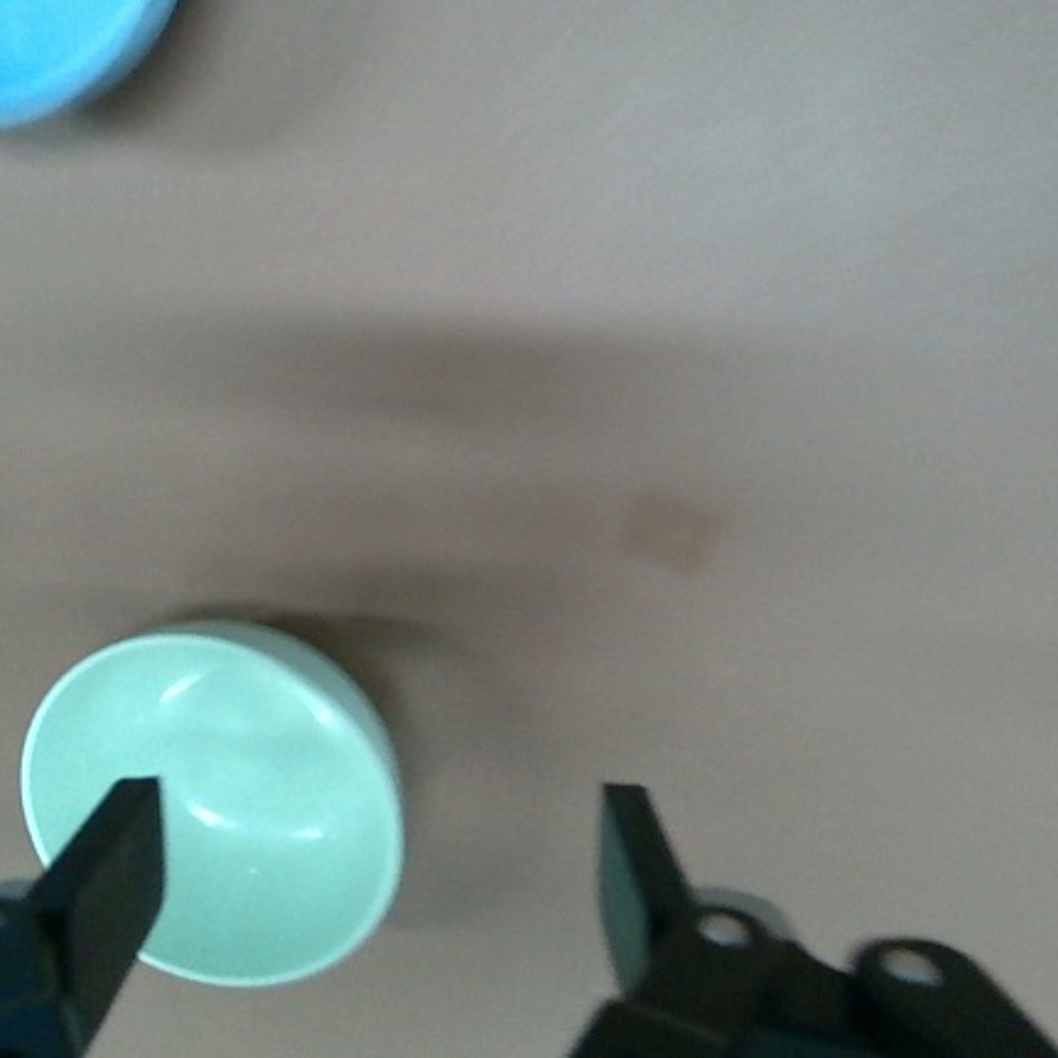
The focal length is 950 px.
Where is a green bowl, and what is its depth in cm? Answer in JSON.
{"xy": [273, 757], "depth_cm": 34.9}
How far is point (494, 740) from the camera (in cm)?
34.9
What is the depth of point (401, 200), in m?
0.305
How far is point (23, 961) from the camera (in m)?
0.104
